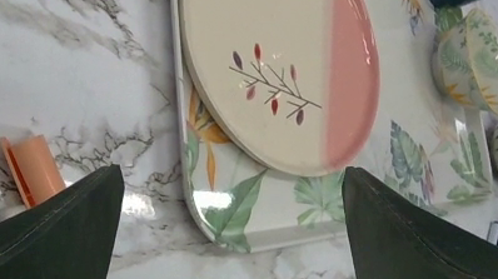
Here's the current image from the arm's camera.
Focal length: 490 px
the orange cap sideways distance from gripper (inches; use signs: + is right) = -3.7
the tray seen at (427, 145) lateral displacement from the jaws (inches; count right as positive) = 7.4
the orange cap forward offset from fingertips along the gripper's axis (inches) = 1.8
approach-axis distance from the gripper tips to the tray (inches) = 8.8
